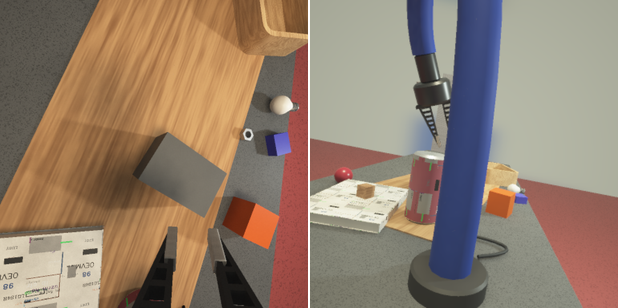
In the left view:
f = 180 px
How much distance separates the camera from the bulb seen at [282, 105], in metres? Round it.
It's roughly 0.28 m from the lens.
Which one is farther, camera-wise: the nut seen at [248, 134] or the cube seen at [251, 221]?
That would be the nut.
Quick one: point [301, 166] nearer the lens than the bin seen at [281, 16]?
no
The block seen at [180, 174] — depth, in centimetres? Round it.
Its depth is about 21 cm.
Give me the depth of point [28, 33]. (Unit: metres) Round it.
The camera is 0.24 m from point [28, 33].
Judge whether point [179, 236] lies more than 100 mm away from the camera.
yes
